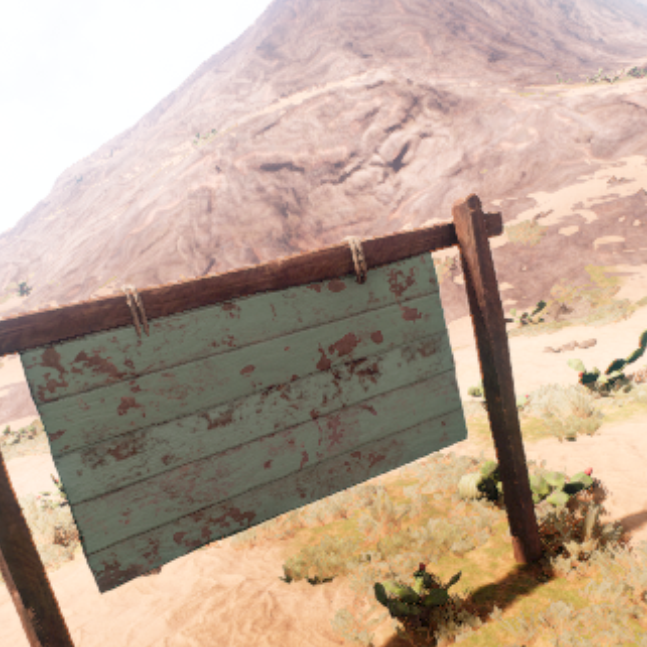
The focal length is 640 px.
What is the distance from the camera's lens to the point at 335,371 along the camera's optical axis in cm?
352

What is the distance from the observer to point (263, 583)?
4.55 metres

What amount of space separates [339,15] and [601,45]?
31.2 meters

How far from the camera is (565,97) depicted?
26.9 m

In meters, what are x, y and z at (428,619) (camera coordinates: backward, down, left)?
(-3.54, 1.71, -0.60)

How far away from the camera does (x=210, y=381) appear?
3.11 meters

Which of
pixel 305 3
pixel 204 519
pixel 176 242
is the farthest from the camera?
pixel 305 3

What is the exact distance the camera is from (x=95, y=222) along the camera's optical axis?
3422cm

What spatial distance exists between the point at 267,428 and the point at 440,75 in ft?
121

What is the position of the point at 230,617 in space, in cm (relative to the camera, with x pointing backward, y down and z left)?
(-412, 202, 64)

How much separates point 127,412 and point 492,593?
242 cm

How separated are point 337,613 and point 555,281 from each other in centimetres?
1459

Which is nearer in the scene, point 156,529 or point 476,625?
point 156,529

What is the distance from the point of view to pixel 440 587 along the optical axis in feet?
12.2

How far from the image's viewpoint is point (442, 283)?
18585 mm

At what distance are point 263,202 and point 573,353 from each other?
18.0m

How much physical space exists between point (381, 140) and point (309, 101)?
14.2 ft

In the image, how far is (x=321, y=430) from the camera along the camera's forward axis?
3433mm

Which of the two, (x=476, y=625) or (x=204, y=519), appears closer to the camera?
(x=204, y=519)

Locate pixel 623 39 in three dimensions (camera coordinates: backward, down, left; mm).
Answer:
(-67205, -25209, -27157)

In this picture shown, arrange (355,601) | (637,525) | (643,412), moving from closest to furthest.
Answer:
(355,601)
(637,525)
(643,412)

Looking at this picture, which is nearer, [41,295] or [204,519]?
[204,519]

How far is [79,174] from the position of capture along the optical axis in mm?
47386
